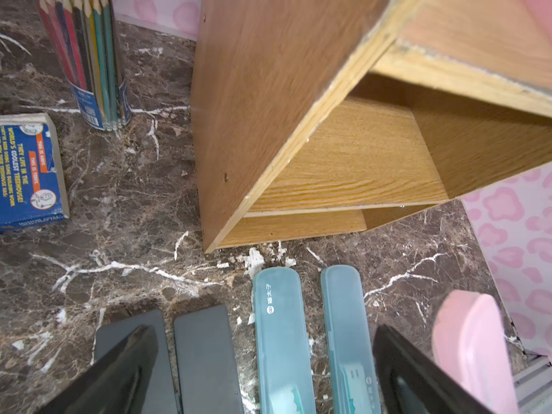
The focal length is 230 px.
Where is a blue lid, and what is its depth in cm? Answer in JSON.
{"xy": [282, 338], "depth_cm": 32.7}
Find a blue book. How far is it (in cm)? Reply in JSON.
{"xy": [1, 167], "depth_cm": 26.5}
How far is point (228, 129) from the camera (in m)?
0.200
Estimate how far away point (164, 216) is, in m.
0.340
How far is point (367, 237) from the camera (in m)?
0.474
